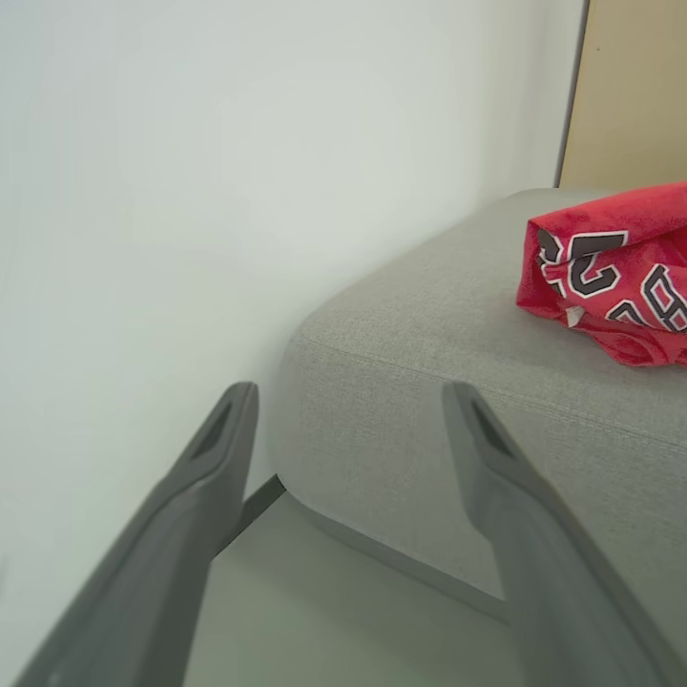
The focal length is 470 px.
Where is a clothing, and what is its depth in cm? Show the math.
Pixel: (654, 270)
Edge pixels: (674, 363), (682, 183)
Apparent size = sqrt((682 - 674)^2 + (363 - 183)^2) = 180 px
Real size: about 13.8 cm
Depth = focal length * real size / apparent size = 470 * 13.8 / 180 = 36.0 cm
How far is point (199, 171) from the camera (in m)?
0.47
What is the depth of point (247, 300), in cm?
57.0
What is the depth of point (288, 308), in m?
0.64
